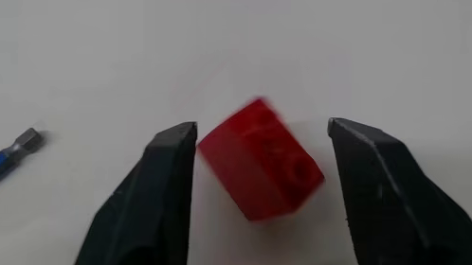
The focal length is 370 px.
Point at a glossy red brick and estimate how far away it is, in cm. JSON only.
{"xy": [262, 157], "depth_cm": 9.6}
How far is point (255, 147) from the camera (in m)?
0.097
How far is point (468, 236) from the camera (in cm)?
6.3
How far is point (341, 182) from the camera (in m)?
0.096
